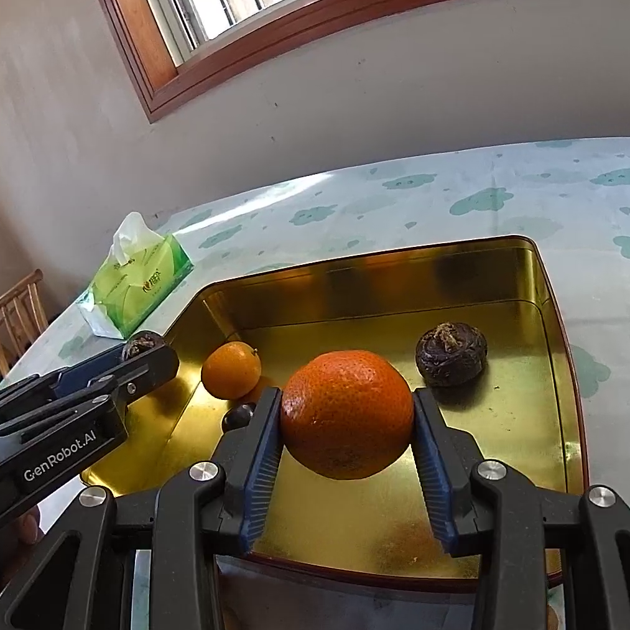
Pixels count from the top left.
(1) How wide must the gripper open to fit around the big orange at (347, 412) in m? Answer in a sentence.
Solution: It's about 0.037 m across.
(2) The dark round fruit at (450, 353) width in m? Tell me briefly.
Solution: The dark round fruit at (450, 353): about 0.037 m.
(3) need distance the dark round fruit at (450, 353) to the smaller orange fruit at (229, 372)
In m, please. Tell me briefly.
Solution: 0.131 m
